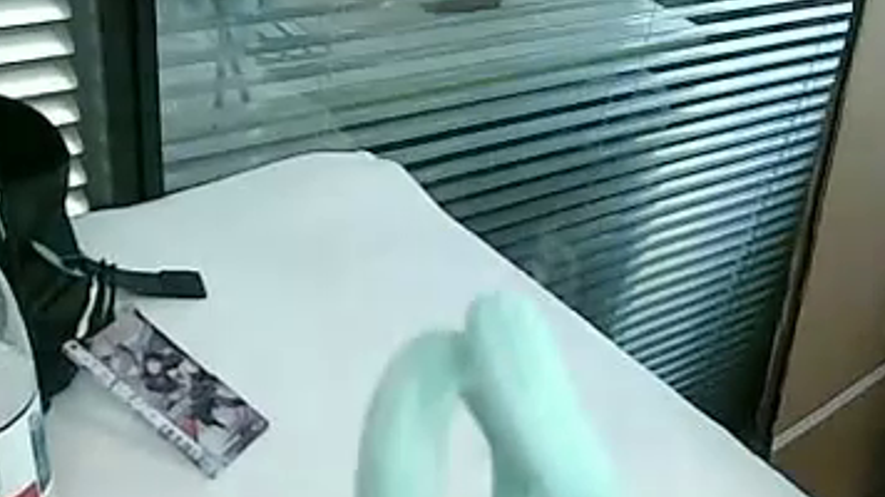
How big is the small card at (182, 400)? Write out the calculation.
Actual size ≈ 9.6 cm
Edge pixels: (101, 331), (241, 450)
Apparent size = √((241 − 101)² + (450 − 331)²) = 184 px
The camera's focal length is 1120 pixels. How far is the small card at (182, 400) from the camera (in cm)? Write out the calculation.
Depth = focal length × actual size ÷ apparent size = 1120 × 9.6 ÷ 184 = 58.4 cm
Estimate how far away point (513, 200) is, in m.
1.040
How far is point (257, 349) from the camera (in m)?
0.631
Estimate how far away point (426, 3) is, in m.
0.851
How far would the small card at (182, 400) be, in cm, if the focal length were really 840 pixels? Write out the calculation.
Depth = focal length × actual size ÷ apparent size = 840 × 9.6 ÷ 184 = 43.8 cm
